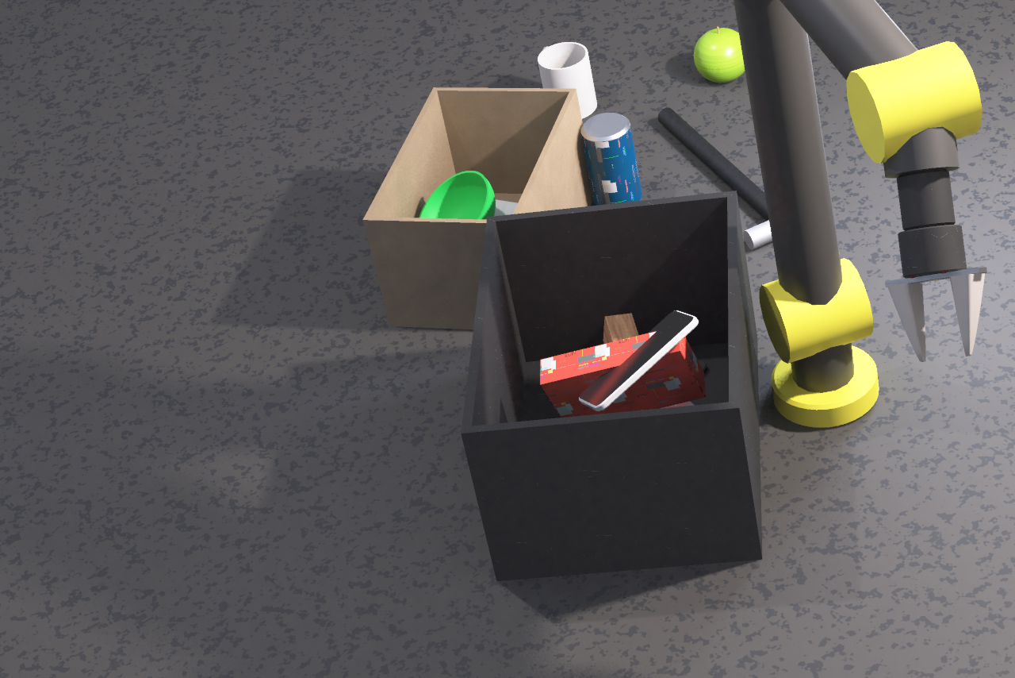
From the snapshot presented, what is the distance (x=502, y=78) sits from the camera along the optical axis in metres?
3.673

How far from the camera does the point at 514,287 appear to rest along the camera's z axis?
3.058 m

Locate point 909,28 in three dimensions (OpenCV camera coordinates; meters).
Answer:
(0.575, -0.443, 3.586)

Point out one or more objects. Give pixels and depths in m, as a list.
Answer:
- box (645, 393): 2.865 m
- hammer (724, 172): 3.346 m

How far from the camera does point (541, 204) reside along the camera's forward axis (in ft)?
10.423

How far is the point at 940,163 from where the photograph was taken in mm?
2443

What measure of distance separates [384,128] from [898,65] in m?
1.299

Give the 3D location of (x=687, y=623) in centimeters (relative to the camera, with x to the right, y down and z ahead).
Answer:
(19.6, 30.9, 272.2)

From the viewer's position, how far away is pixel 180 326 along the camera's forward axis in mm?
3322

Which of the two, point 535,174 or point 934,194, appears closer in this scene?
point 934,194

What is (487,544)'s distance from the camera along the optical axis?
2.880 meters

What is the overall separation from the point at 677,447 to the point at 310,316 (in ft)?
2.494

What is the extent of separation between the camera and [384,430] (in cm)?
307.5

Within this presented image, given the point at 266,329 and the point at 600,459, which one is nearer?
the point at 600,459

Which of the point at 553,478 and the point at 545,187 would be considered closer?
the point at 553,478

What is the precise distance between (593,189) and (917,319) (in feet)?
3.061

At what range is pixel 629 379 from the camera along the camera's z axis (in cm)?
277.5

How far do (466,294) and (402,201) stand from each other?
16.7cm
